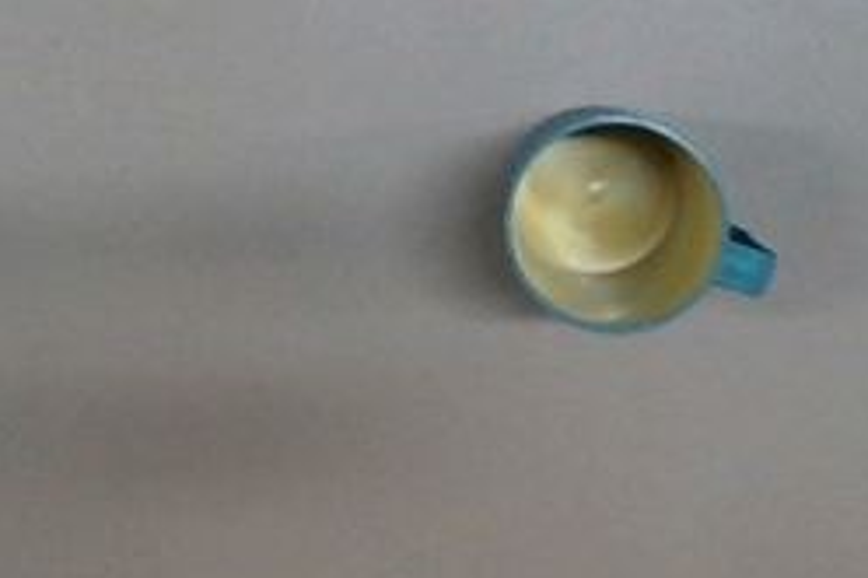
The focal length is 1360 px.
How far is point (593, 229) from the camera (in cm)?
60.1
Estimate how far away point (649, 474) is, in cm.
61.8
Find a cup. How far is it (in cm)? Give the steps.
Location: (621, 236)
Endpoints: (508, 251), (718, 185)
Apparent span = sqrt((718 - 508)^2 + (251 - 185)^2) = 220 px
Physical span ≈ 9.5 cm
Depth = focal length * physical span / apparent span = 1360 * 9.5 / 220 = 58.7 cm
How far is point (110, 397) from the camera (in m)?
0.629
